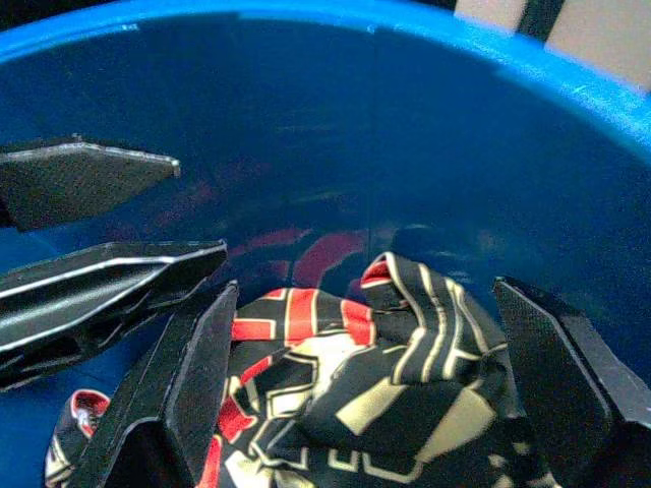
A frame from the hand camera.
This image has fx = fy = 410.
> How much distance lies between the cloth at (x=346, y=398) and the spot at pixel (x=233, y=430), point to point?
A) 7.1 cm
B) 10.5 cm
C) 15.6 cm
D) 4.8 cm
A
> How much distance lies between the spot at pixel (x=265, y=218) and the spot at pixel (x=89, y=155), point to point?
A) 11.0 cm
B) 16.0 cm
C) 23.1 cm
A
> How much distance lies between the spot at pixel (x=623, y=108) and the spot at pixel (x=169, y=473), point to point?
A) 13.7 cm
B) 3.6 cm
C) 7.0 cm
A
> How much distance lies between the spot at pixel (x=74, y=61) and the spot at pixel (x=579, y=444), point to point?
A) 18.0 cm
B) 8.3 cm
A
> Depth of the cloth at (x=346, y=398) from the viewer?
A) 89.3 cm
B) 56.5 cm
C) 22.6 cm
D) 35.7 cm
C
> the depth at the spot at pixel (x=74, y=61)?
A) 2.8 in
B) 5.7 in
B
